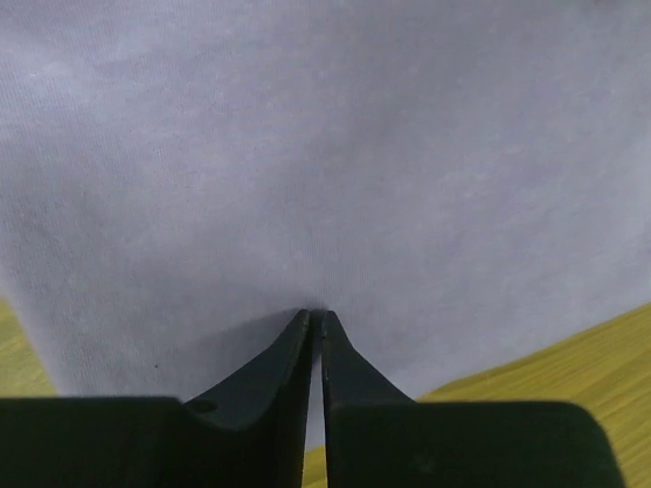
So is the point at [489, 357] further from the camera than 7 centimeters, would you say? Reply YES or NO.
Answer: YES
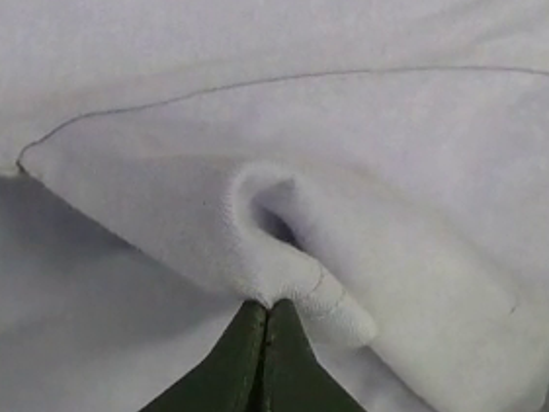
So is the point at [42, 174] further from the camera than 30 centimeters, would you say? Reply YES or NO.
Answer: NO
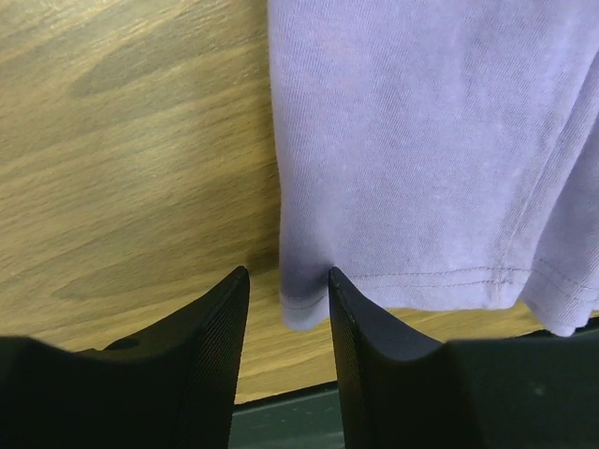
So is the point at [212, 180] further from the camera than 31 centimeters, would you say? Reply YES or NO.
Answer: NO
